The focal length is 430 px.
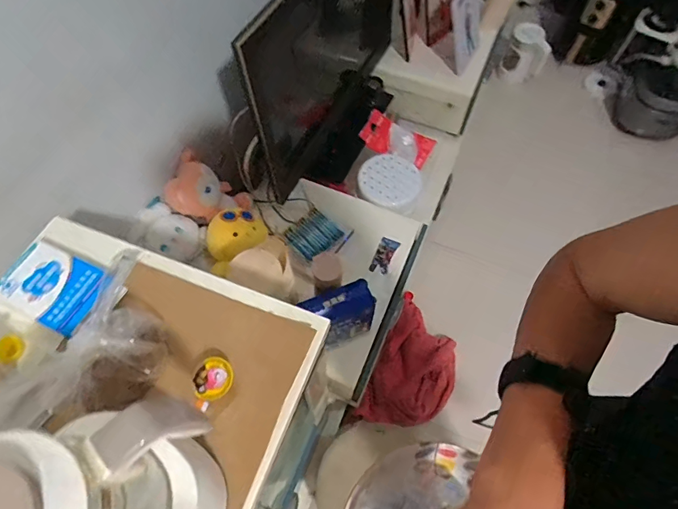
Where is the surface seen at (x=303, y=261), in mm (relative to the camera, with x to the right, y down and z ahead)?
(-88, 16, 1077)

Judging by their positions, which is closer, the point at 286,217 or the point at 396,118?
the point at 286,217

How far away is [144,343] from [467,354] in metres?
1.08

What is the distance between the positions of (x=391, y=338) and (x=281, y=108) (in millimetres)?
779

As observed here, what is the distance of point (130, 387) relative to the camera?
1.533 ft

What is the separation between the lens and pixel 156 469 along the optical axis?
0.39 meters

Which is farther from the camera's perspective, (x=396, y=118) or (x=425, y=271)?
(x=396, y=118)

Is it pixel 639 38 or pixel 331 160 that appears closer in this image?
pixel 331 160

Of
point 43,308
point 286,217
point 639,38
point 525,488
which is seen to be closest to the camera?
point 525,488

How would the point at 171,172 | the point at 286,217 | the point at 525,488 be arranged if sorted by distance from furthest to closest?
the point at 286,217 > the point at 171,172 > the point at 525,488

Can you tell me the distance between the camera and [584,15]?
1.87 m

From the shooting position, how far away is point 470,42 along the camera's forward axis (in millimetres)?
1464

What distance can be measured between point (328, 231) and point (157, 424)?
2.684 ft

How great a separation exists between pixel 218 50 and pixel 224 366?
86.0 cm

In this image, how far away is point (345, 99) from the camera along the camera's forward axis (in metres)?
1.42

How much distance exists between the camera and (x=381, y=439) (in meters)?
0.99

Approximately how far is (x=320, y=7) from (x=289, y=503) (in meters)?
1.51

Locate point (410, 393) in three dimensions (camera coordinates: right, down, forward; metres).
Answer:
(0.208, 0.405, 1.253)

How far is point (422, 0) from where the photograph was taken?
4.875 ft

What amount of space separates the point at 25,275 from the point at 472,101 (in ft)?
4.33

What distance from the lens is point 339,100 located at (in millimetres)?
1411

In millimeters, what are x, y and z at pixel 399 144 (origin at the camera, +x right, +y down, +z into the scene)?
(183, -335, 1313)

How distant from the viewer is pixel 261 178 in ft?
4.03
